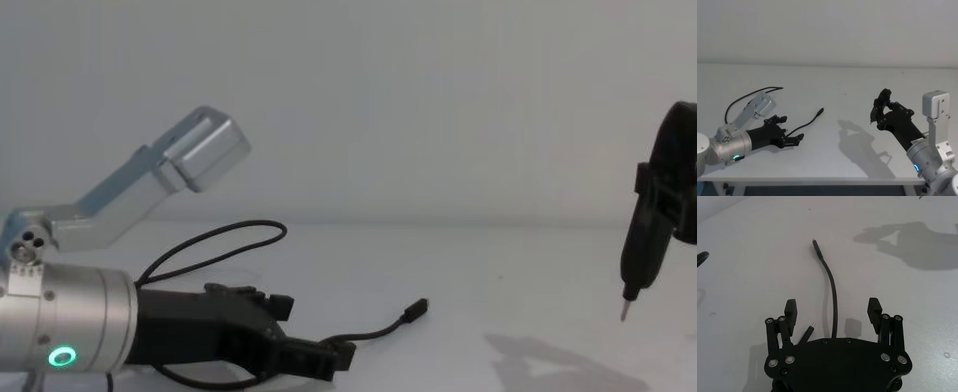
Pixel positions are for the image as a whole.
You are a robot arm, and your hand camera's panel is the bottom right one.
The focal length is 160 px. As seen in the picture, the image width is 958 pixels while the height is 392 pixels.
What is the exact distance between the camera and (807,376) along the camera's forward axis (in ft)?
0.291

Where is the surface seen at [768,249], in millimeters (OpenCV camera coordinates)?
(-106, -82, 290)

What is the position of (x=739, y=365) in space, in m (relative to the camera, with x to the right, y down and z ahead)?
(-0.105, 0.084, 0.190)

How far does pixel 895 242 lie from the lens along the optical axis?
277 mm

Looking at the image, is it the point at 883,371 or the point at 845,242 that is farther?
the point at 845,242

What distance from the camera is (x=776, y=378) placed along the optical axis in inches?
3.52

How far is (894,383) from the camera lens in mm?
94

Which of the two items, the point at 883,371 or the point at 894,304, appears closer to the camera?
the point at 883,371

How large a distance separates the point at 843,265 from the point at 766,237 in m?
0.164

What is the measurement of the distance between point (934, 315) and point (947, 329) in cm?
2.1

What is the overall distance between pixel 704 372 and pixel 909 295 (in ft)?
0.917

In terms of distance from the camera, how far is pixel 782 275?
25.6 centimetres

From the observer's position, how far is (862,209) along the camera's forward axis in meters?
0.329

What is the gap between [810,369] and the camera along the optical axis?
0.304ft

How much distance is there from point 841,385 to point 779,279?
200mm

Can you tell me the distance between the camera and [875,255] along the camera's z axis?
267 mm

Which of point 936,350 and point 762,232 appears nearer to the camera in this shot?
point 936,350
